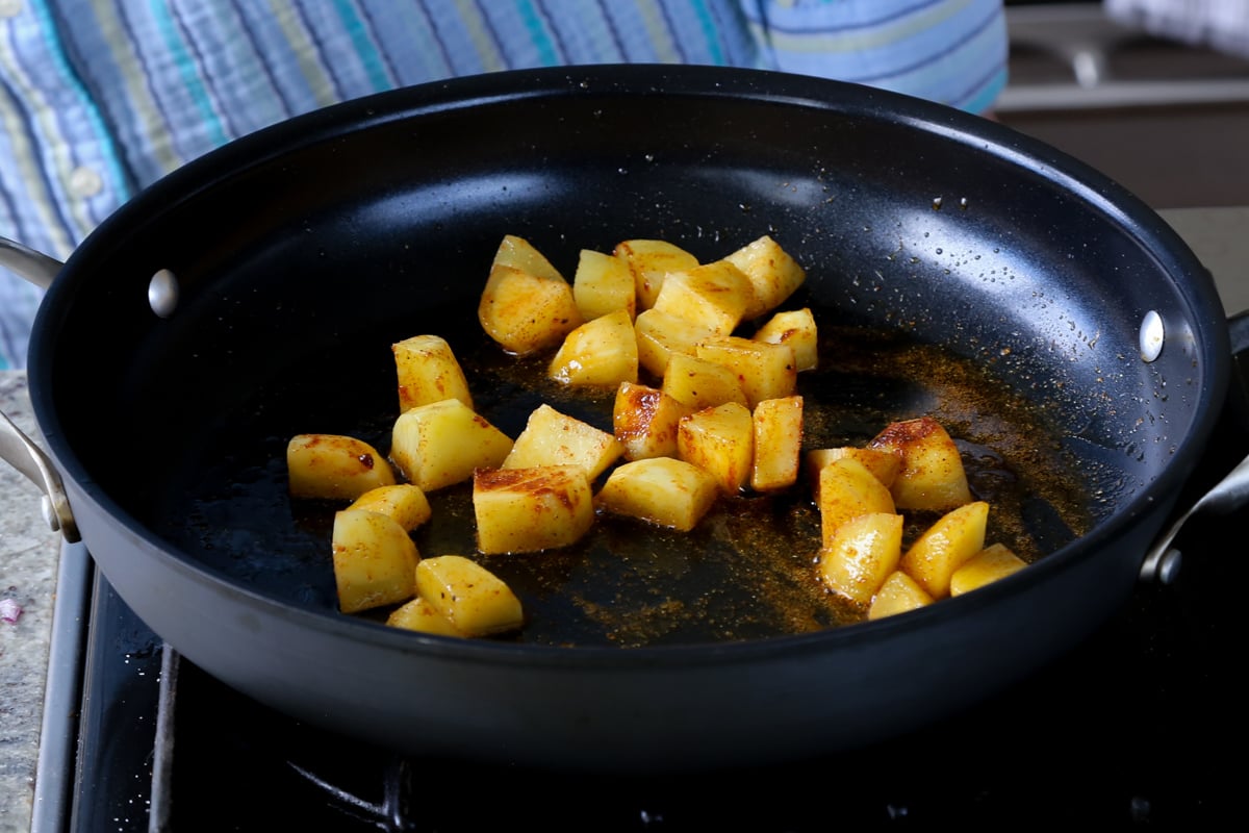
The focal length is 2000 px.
Would you say the diced potato at (660, 493) sits under 100cm away from the camera? Return a boolean.
true
How much more depth does the surface at (529, 215) have than the surface at (10, 622)? A rough figure will do.
approx. 8cm
Let me know the depth of the surface at (586, 347). A rough figure will do.
approx. 51cm
